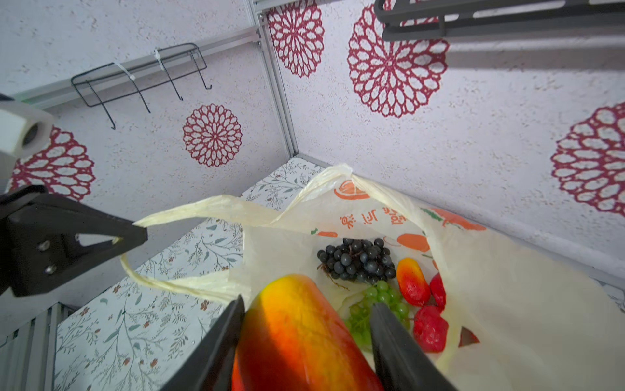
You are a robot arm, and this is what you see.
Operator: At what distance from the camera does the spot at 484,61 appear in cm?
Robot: 34.0 cm
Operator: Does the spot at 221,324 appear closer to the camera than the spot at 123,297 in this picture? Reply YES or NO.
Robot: YES
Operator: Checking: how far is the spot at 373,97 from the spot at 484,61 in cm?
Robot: 21.0 cm
